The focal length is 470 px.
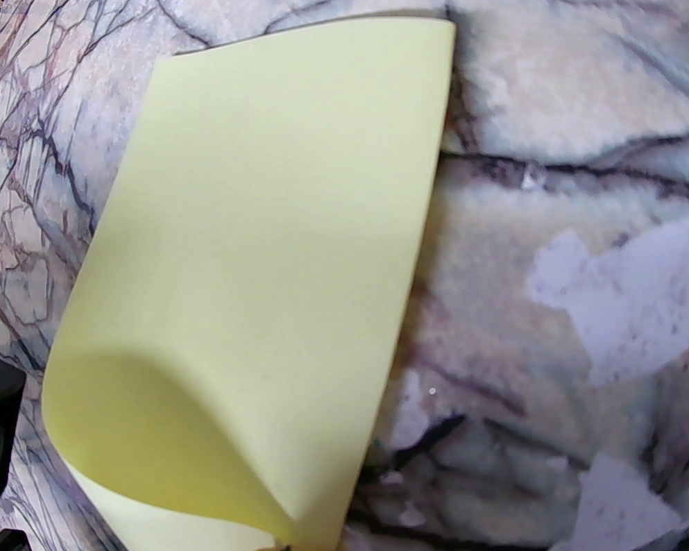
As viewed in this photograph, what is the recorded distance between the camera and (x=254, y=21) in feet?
0.34

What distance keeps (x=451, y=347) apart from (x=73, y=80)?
0.20 m

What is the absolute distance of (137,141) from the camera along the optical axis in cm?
12.7

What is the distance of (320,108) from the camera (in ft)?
0.29

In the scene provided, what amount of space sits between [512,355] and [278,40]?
0.09 meters

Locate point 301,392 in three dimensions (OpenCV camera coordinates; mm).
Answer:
(-8, 22, 87)

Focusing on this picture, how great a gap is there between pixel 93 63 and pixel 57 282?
0.10 m

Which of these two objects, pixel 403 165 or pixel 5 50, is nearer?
pixel 403 165

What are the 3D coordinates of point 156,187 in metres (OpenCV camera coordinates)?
(-0.050, -0.024, 0.117)

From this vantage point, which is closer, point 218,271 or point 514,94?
point 514,94

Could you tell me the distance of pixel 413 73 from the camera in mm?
80

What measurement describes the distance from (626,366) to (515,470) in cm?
2.5

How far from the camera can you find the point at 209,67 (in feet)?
0.37

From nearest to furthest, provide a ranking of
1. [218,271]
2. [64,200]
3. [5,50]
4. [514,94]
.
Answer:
[514,94] → [218,271] → [64,200] → [5,50]

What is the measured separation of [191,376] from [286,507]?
3.7 cm

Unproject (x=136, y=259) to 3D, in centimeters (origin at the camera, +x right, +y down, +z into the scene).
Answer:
(-5.6, -0.5, 11.7)

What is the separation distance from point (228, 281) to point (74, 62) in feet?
0.54

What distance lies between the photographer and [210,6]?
0.382ft

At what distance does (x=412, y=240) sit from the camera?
0.08 meters

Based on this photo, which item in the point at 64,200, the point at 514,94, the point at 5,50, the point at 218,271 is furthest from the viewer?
the point at 5,50

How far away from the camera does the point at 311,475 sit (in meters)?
0.09

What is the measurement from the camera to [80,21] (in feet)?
0.59
